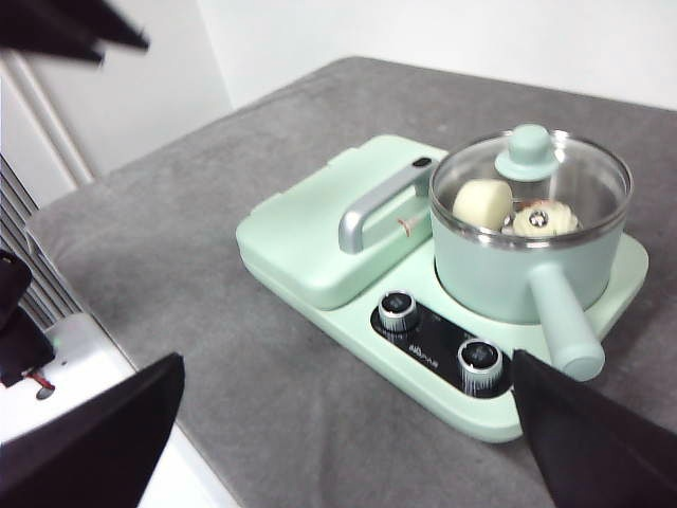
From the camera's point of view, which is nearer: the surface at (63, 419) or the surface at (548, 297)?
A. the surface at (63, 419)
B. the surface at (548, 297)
A.
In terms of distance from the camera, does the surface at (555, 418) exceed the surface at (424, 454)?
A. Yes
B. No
B.
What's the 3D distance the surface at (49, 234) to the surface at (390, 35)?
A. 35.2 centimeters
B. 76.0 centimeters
B.
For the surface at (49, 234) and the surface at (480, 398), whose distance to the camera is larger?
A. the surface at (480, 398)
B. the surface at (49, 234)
B.
